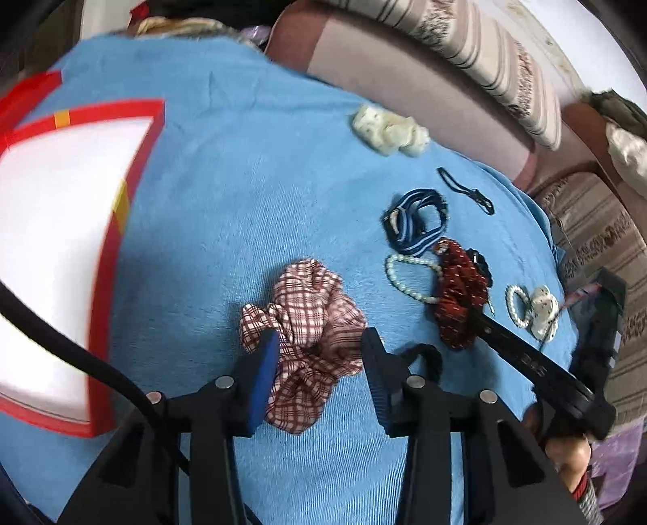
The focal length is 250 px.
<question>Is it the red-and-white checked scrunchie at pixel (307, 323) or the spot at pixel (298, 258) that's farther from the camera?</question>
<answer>spot at pixel (298, 258)</answer>
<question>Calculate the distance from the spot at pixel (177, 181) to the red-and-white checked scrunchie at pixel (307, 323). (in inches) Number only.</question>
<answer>5.7</answer>
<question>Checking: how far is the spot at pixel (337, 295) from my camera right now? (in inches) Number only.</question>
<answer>5.9</answer>
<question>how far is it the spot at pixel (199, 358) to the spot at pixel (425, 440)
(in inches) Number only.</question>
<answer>4.6</answer>
